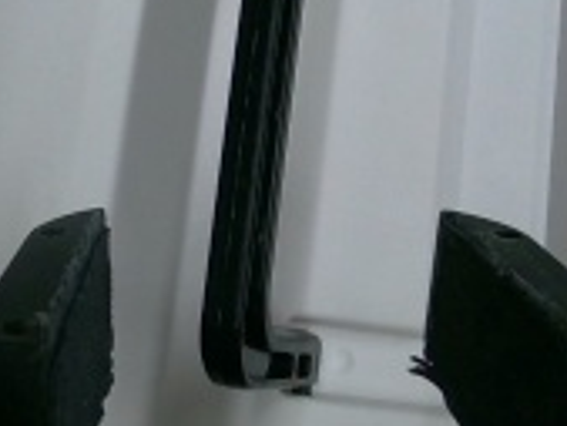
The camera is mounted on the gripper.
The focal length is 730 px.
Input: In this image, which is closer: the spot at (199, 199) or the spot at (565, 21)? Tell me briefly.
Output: Should be the spot at (199, 199).
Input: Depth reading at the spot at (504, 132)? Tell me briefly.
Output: That's 169 millimetres.
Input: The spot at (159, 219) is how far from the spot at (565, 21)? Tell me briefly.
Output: Around 105 millimetres.
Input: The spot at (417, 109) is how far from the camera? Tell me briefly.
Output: The depth is 163 millimetres.
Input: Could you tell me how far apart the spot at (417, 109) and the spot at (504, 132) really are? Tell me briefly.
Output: About 21 millimetres, straight-line.
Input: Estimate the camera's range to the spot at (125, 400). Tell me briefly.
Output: Approximately 137 millimetres.
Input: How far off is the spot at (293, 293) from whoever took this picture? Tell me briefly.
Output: It's 149 millimetres away.
